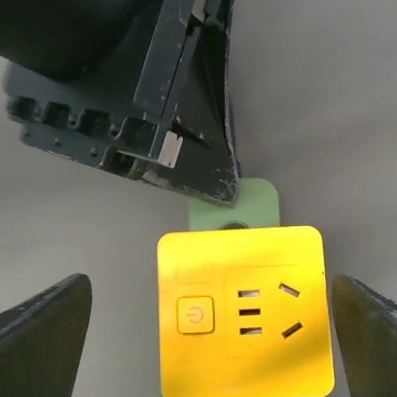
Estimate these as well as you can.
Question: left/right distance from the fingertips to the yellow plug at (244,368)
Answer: 11 mm right

